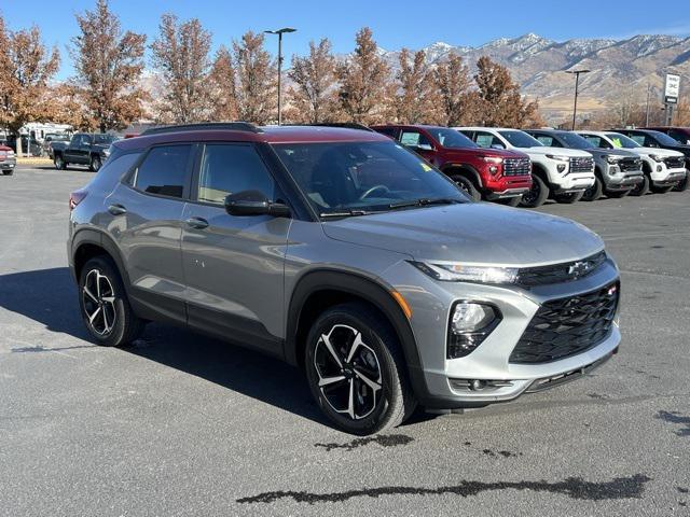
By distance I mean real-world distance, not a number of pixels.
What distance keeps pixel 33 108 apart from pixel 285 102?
51.3 ft

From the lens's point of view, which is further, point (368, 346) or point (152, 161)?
point (152, 161)

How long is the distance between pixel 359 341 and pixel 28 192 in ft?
64.8

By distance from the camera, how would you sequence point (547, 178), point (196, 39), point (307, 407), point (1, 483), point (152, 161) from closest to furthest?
point (1, 483)
point (307, 407)
point (152, 161)
point (547, 178)
point (196, 39)

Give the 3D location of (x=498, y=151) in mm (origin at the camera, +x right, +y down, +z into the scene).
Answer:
(3224, -2251, 14945)

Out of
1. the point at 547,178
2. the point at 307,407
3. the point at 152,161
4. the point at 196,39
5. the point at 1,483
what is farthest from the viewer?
the point at 196,39

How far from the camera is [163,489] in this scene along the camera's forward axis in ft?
11.5

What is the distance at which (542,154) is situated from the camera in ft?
54.3

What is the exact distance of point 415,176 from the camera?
5.09 meters

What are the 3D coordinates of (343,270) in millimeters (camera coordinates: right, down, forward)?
(-9, 68, 3895)

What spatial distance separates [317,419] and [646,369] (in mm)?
2455

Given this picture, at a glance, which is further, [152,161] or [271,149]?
[152,161]

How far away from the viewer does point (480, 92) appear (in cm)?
4919

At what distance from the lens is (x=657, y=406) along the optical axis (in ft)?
14.5

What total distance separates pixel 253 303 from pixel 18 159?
44888mm

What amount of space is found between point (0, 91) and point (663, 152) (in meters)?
38.0

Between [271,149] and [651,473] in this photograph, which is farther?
[271,149]

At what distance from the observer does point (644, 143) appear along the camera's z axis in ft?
75.4

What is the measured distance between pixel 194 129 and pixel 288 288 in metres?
1.73

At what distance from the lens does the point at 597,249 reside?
13.4 ft

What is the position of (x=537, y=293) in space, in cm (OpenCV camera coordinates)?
(97, 18, 359)

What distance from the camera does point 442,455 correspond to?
150 inches

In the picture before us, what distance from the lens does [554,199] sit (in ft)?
60.1
